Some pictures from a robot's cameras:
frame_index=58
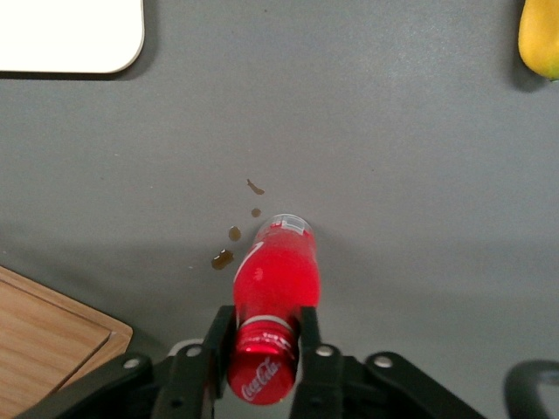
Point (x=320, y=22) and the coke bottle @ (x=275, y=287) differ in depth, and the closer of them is the coke bottle @ (x=275, y=287).
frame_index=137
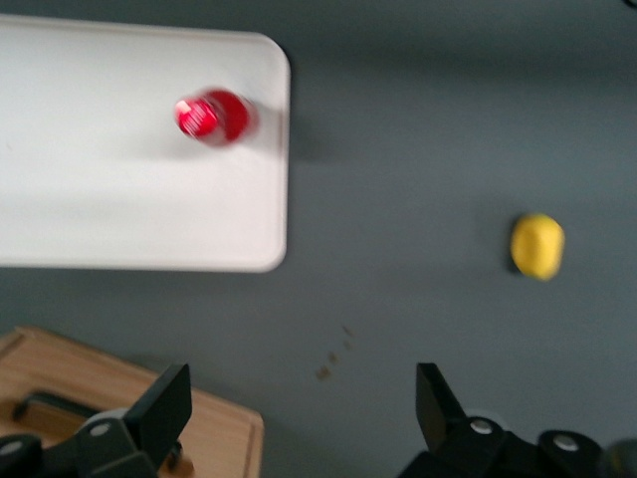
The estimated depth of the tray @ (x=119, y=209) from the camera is 45.4 cm.
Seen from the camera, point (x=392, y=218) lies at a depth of 48.6 cm.
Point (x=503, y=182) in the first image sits 29.7 cm from the camera.
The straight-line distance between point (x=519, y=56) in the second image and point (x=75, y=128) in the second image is 51.2 cm.
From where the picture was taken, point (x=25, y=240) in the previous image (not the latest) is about 30.7 cm away.
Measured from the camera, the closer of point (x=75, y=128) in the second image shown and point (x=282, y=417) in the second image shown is point (x=75, y=128) in the second image shown.
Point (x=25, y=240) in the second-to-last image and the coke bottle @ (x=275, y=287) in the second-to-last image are 27.6 cm apart.
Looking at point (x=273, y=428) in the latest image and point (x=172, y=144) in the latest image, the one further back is point (x=273, y=428) in the latest image.
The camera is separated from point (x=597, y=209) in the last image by 50.8 cm.
